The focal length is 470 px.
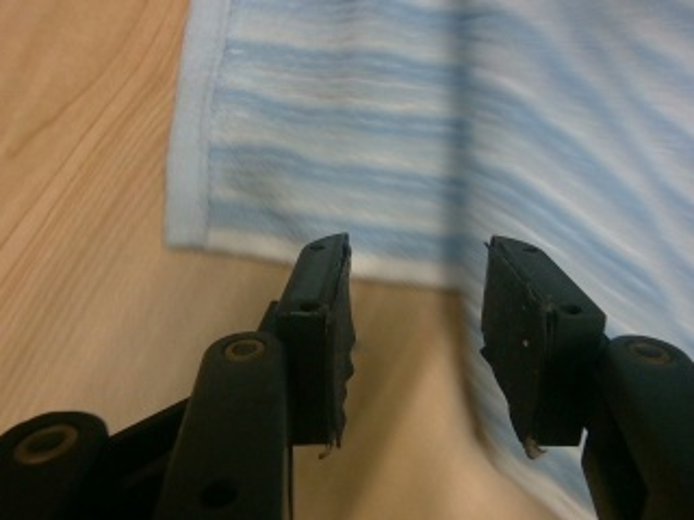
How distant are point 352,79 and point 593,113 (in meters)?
0.083

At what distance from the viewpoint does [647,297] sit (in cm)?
14.8

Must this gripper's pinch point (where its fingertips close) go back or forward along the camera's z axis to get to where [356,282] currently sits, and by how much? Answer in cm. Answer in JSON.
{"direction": "forward", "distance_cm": 4.3}

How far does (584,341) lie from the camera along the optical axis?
7.1 centimetres

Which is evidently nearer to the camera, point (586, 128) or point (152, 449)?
point (152, 449)

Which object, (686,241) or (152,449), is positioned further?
(686,241)

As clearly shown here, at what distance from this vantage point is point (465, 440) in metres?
0.150

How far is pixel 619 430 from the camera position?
0.205 ft

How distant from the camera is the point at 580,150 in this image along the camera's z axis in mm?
153

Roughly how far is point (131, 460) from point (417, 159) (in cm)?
12.2

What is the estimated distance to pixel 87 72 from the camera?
0.544 ft

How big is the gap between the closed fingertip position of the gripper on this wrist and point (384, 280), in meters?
0.043

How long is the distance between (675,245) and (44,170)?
21.2 centimetres

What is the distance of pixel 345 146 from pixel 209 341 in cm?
7.9

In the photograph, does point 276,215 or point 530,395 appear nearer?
point 530,395

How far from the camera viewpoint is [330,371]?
0.261 ft

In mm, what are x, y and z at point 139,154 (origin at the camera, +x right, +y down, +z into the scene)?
(-69, -35, 163)

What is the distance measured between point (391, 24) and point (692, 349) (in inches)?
5.87

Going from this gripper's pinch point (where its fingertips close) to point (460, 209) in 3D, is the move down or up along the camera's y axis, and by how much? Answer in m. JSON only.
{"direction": "up", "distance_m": 0.025}

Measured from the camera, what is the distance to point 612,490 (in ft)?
0.206

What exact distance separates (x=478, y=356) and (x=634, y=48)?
4.67 inches

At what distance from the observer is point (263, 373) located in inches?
2.73

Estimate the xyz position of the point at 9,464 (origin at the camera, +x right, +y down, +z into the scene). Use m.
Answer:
(-0.040, 0.024, 0.058)

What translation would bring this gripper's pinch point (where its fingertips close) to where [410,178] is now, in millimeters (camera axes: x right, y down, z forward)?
(5, -35, 44)

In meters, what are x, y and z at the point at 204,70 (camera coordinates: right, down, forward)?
(-0.048, -0.065, 0.163)
